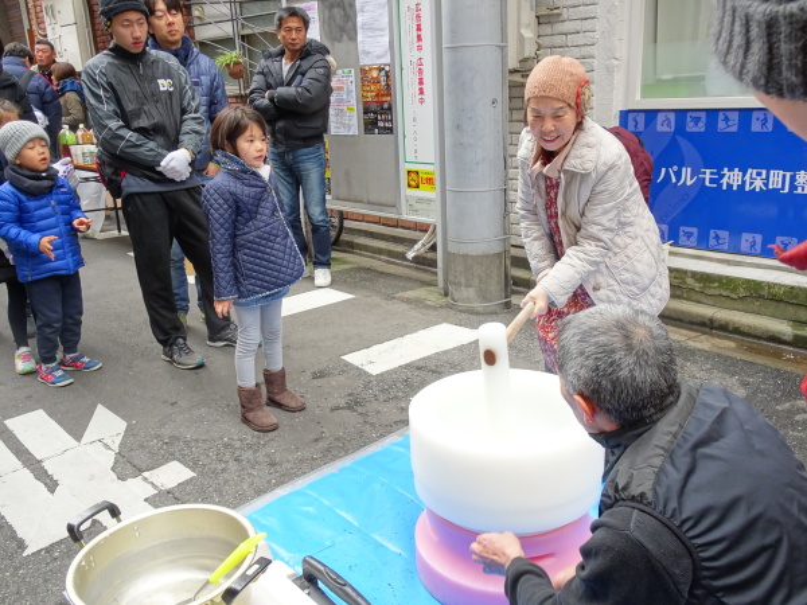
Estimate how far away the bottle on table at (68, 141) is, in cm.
849.2
